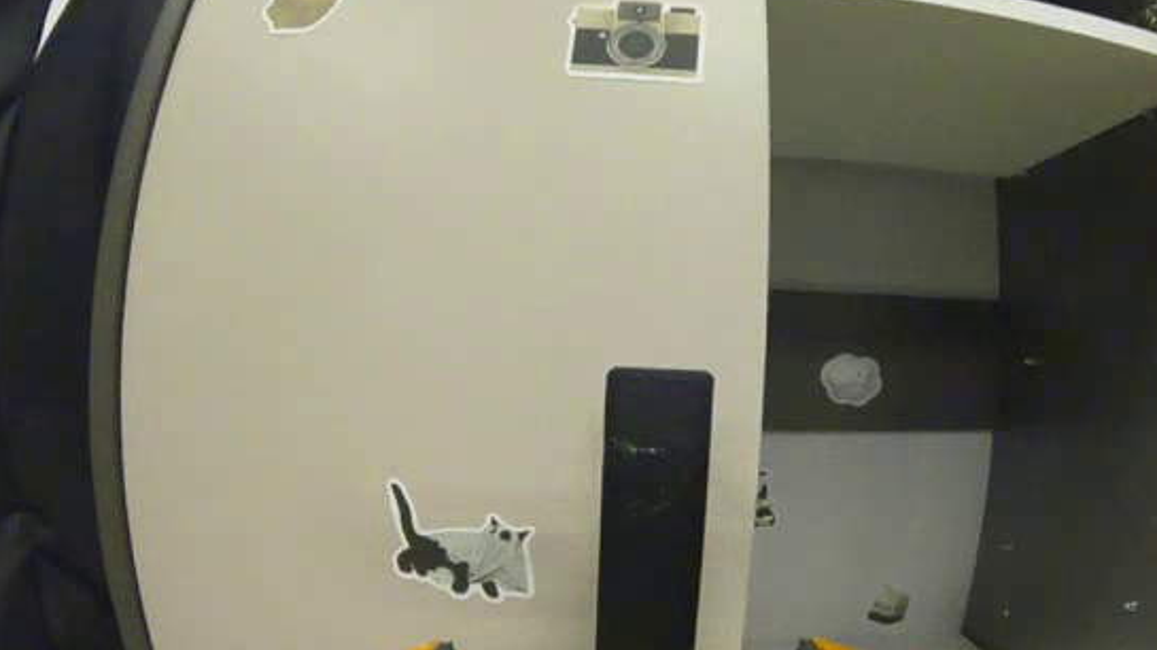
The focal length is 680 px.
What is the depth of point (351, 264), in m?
0.23
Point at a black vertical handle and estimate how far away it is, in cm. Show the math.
Pixel: (661, 400)
Edges: (599, 558), (701, 563)
Apparent size = sqrt((701 - 599)^2 + (563 - 558)^2) = 102 px
Actual size ≈ 3.0 cm
Distance = focal length * actual size / apparent size = 680 * 3.0 / 102 = 20.0 cm
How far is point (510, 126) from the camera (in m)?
0.23
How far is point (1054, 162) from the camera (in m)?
0.42
